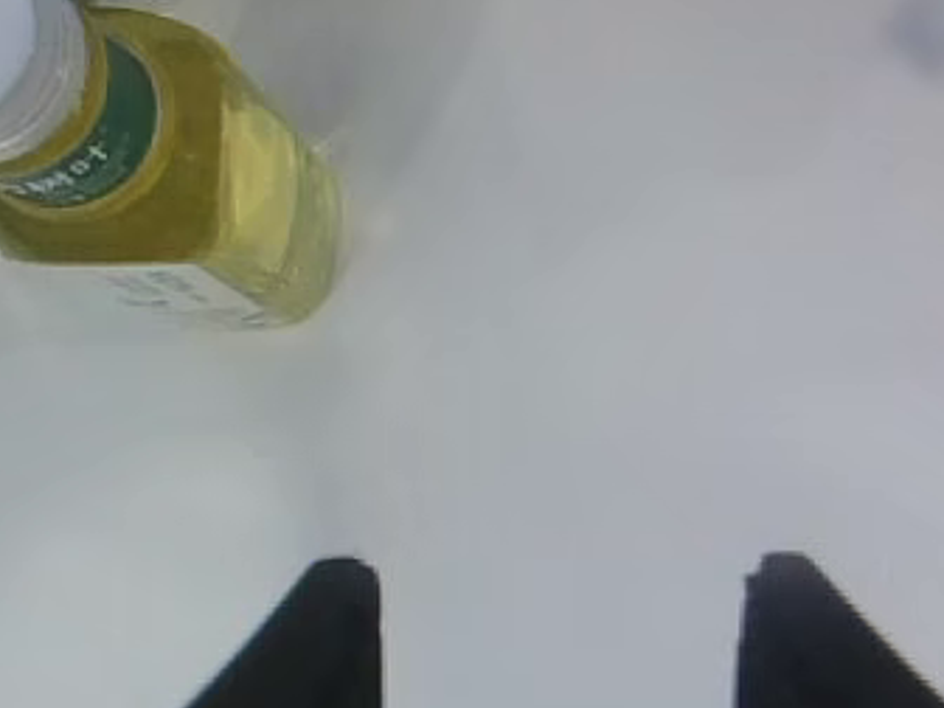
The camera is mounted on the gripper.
How far forward is the bottle located at x=153, y=169, measured from the fingertips along where the gripper points? Give it in cm.

~19.4 centimeters

right shift needed to reach the bottle located at x=153, y=169?

No

